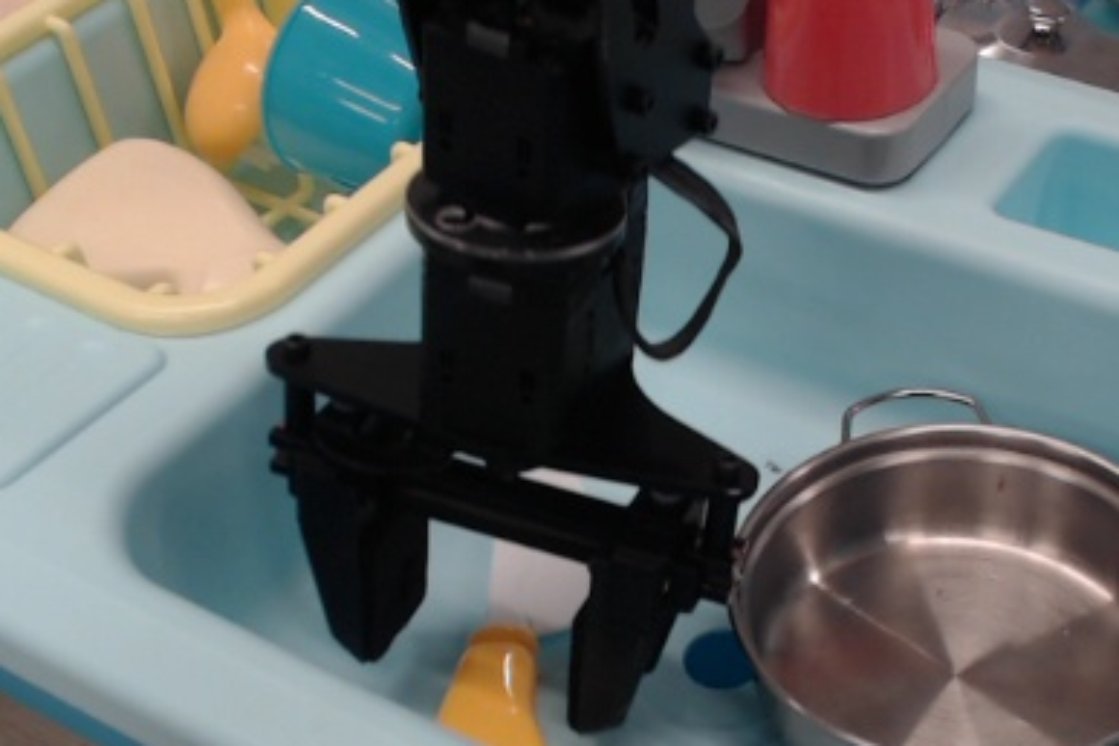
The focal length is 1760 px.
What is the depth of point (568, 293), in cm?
31.6
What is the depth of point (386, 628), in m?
0.385
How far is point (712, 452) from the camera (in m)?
0.341
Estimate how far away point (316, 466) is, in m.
0.351
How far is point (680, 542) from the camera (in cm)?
34.6
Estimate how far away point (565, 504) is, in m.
0.352
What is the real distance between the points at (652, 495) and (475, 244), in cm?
6.6
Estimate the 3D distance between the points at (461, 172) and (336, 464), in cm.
7.3
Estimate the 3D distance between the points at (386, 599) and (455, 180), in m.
0.108
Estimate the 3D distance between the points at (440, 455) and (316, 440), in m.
0.025
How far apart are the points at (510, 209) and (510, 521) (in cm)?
7.3
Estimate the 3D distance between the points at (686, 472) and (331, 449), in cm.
7.4
